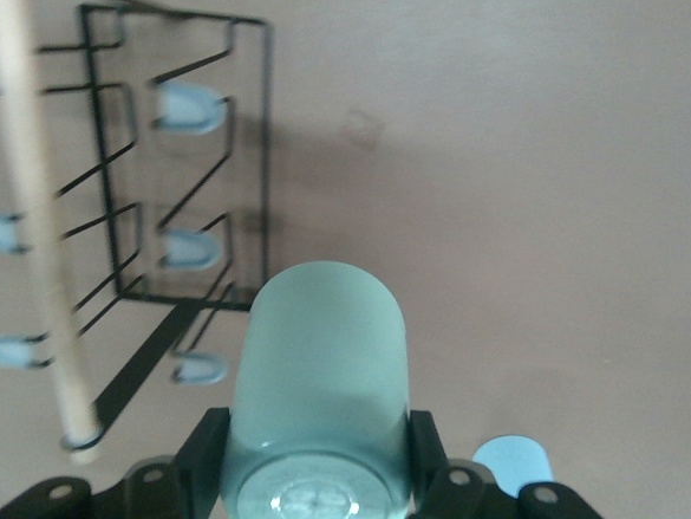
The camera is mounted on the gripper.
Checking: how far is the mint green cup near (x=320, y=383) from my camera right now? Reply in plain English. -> The distance between the lens and the mint green cup near (x=320, y=383) is 138 millimeters.
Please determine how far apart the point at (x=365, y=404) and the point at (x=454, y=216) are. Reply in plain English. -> Measured point to point, the point at (x=365, y=404) and the point at (x=454, y=216) are 259 millimeters apart.
